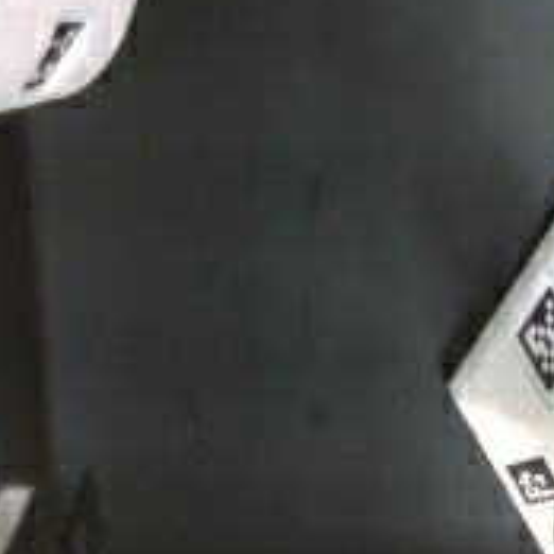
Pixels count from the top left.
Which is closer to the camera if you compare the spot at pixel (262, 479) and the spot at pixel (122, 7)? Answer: the spot at pixel (122, 7)
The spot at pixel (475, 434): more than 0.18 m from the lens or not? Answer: yes
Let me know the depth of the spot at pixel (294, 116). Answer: 0.221 m
